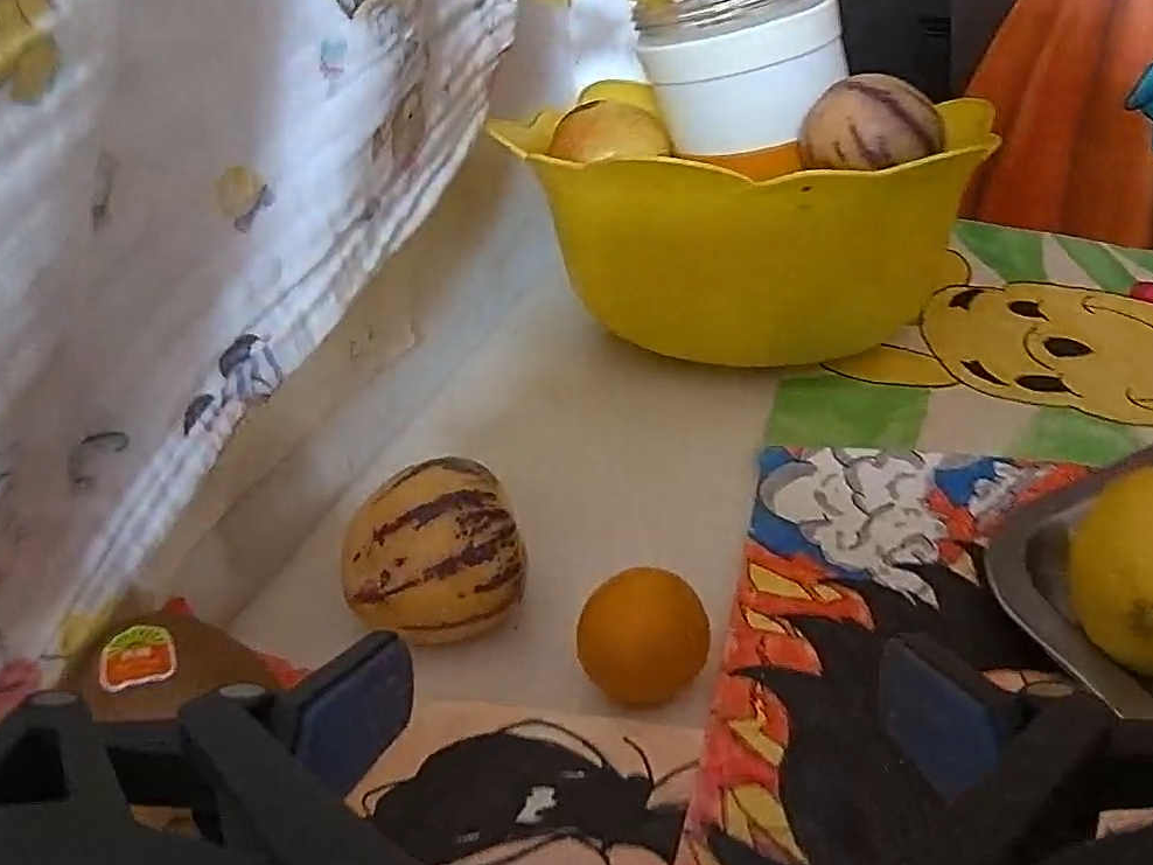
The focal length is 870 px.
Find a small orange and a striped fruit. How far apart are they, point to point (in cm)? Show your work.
Small orange: at (641, 637), depth ≈ 20.0 cm
Striped fruit: at (434, 564), depth ≈ 20.8 cm
Offset in the image plane ≈ 5.3 cm
Depth offset = 20.8 - 20.0 = 0.8 cm
Straight-line distance = √(offset in the image plane² + depth offset²) = √(5.3² + 0.8²) = 5.4 cm
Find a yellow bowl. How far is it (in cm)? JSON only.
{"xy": [699, 264], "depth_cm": 30.9}
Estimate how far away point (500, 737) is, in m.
0.202
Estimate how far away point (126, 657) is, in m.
0.158
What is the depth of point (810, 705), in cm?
20.5
